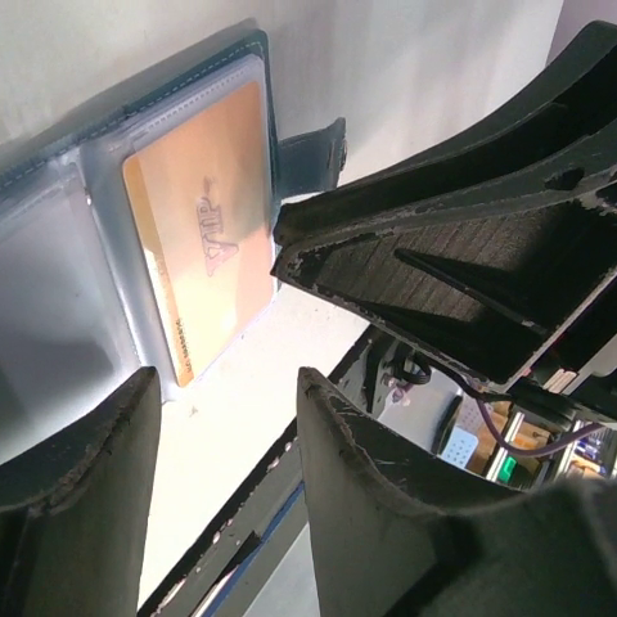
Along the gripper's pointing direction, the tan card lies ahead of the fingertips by 42 mm.
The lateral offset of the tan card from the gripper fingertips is 8 mm left.
